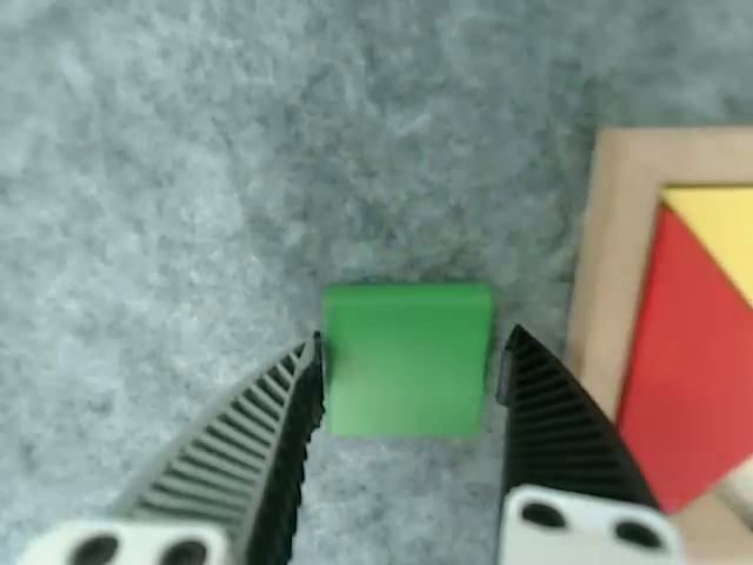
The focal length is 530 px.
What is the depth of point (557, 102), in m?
0.107
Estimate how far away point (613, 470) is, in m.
0.083
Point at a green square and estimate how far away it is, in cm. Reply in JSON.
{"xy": [406, 344], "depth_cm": 11.6}
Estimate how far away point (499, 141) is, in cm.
10.9
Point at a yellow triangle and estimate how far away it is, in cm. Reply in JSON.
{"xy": [718, 214], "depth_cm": 10.6}
